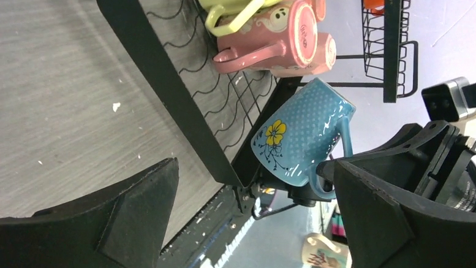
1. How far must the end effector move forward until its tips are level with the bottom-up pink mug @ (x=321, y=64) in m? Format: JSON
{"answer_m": 0.308}
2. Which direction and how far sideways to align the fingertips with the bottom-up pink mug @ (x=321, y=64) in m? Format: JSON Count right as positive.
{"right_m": 0.112}
